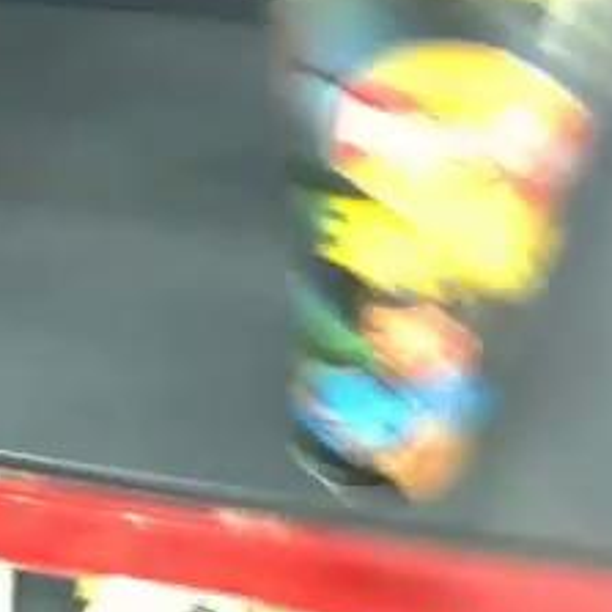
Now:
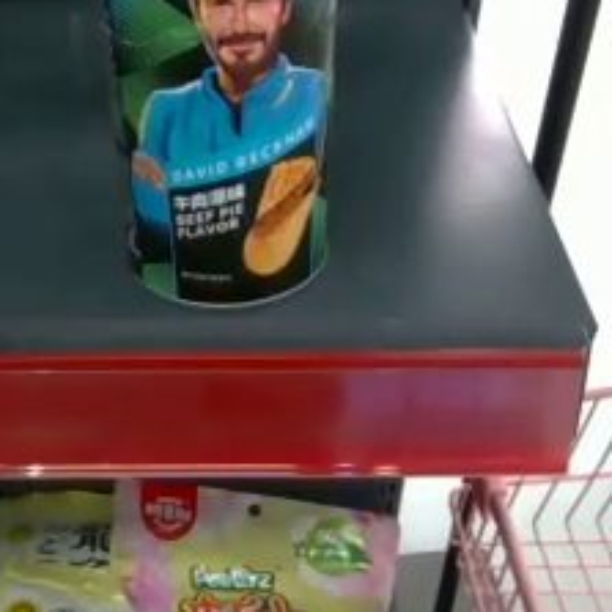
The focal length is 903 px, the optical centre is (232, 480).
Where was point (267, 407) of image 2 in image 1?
[381, 581]
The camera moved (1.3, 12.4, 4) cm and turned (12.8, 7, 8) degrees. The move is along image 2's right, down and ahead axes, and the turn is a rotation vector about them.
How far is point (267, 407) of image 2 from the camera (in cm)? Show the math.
Match in image 1: (381, 581)
Lens distortion: small
With the camera's turn undone = (381, 581) rotated by (-12.8, -7, -8) degrees = (301, 775)
Parallax in y = 775 - 407 = 368 px
Pixels from centre = 775 - 480 = 295 px
Depth = (focal length * move down - pixels from centre * move ahead) / parallax = (903 * 12.4 - 295 * 4) / 368 = (11197.2 - 1180) / 368 = 10017.2 / 368 = 27.2 cm
